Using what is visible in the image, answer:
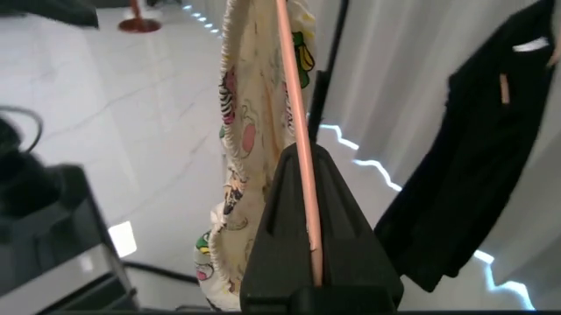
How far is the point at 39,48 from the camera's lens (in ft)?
7.568

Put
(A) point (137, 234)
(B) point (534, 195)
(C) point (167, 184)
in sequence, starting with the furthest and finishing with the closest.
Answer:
(C) point (167, 184), (A) point (137, 234), (B) point (534, 195)

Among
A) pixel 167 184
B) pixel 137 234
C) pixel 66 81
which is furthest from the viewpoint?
pixel 66 81

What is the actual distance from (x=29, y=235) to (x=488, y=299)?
1430 mm

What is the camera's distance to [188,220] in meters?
1.241

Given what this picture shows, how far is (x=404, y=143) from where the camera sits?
55.68 inches

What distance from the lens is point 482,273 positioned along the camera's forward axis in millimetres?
1168

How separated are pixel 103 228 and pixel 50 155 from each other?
4.427 ft

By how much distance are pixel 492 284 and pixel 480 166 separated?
3.437 feet

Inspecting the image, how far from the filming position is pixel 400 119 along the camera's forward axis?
1.402 m

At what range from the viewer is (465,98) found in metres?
0.521

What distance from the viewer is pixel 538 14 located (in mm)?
411

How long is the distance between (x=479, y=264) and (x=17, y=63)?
10.510 feet

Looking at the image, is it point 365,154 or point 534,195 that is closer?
point 534,195

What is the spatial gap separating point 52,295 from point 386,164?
59.20 inches

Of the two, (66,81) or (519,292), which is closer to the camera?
(519,292)

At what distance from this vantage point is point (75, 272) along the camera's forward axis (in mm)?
382

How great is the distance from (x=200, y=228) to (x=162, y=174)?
386mm

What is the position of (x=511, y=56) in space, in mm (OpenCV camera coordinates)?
(341, -149, 409)

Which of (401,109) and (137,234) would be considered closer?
(137,234)

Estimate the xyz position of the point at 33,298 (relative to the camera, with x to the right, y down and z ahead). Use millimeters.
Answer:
(-316, 183, 358)

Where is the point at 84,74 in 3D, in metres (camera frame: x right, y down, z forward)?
(-1.427, -0.608, 2.047)

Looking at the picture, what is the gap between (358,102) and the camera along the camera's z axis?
1557 mm
